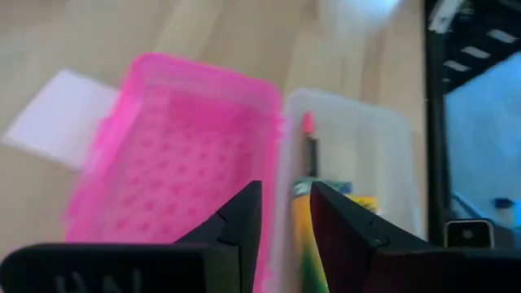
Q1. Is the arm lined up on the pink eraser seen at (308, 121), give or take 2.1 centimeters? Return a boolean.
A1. false

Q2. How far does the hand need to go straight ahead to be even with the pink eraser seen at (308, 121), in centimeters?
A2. 17.9 centimeters

